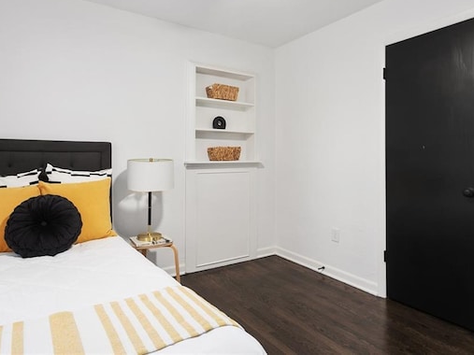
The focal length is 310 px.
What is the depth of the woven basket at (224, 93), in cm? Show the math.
Edges: (205, 89), (238, 94)
Actual span ≈ 38.0 cm
Span in the image = √((238 - 205)² + (94 - 89)²) = 33 px
Distance = focal length × actual span / span in the image = 310 × 38.0 / 33 = 357.0 cm
